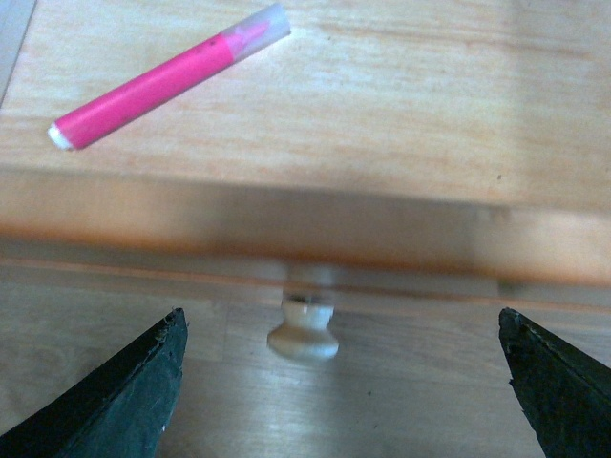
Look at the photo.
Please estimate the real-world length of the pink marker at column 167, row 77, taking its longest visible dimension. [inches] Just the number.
5.1
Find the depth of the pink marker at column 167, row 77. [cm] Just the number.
17.9
